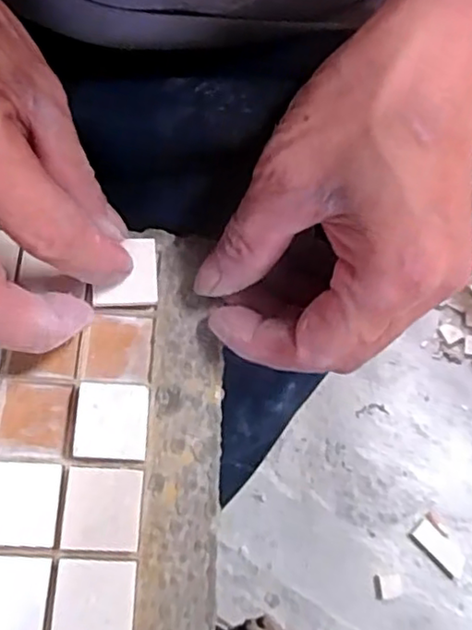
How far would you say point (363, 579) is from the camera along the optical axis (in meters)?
0.848

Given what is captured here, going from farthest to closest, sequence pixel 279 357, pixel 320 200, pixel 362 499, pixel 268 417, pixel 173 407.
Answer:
1. pixel 362 499
2. pixel 268 417
3. pixel 173 407
4. pixel 279 357
5. pixel 320 200

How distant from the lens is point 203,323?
0.248 meters

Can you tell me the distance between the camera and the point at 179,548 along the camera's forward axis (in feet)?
0.743

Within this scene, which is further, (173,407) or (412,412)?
(412,412)

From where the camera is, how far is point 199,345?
24.6 cm

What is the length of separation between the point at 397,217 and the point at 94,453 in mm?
129

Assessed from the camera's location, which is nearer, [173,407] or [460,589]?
[173,407]

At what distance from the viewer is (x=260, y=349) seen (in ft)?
0.729

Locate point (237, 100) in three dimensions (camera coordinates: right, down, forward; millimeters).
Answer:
(1, -85, 240)

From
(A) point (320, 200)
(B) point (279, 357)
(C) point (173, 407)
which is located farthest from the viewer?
(C) point (173, 407)

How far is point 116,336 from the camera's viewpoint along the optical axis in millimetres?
244

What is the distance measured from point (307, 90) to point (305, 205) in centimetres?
3.6

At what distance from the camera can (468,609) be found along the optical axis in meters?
0.871

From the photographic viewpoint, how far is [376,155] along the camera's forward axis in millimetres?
182

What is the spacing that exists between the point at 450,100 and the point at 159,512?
16.6 centimetres

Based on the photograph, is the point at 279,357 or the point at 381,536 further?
the point at 381,536

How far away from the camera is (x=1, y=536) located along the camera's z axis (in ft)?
0.700

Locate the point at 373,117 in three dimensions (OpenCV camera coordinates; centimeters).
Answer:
(4.1, -5.8, 18.2)

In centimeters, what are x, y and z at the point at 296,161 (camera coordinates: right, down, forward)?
(1.9, -4.8, 19.2)

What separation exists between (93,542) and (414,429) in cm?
72.3

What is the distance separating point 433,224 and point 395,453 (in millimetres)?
735

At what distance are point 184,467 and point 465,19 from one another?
174mm
